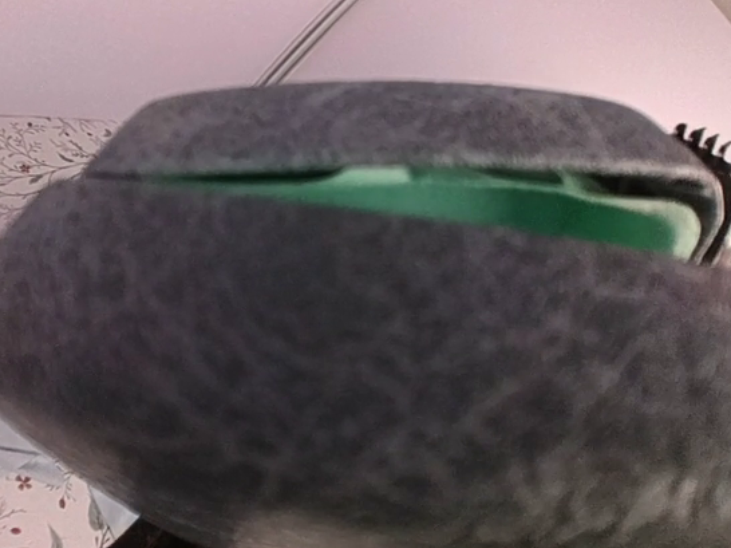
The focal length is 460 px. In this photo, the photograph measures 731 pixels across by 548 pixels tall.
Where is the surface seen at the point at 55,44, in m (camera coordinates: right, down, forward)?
(-0.395, -0.289, 0.437)

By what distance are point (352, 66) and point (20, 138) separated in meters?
0.600

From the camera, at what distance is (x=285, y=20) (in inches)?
29.15

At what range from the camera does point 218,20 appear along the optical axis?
62.7 cm

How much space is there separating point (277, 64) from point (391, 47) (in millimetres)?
233

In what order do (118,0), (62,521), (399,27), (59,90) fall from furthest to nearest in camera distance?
(399,27) → (59,90) → (118,0) → (62,521)

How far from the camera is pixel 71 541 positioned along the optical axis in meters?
0.266

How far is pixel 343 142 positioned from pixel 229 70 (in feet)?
2.769

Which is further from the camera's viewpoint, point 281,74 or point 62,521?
point 281,74

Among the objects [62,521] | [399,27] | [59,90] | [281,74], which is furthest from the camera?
[281,74]

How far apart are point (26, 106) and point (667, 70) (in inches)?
40.47

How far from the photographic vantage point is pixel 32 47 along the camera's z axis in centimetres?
41.1

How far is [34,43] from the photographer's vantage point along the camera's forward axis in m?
0.408

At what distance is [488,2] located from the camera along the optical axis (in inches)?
28.06

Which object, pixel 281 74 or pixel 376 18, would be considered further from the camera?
pixel 281 74

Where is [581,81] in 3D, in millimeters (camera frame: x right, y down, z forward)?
(381, -336, 692)

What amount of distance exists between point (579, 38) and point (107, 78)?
783 millimetres

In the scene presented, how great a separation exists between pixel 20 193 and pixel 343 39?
0.644 metres

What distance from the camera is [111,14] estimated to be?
1.528 ft

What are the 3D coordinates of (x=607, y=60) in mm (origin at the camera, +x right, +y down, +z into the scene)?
(429, -373, 670)

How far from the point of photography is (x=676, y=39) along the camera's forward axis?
0.618m

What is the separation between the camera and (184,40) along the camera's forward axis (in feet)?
2.005

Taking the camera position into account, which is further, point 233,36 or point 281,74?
point 281,74
